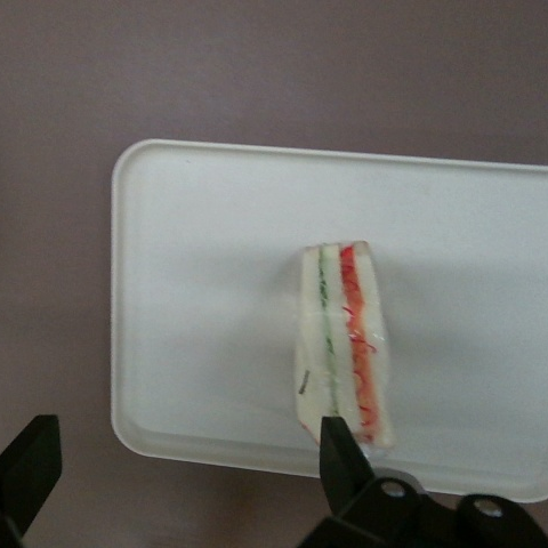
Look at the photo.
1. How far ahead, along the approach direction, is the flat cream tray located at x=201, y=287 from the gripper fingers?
19.7 cm more.
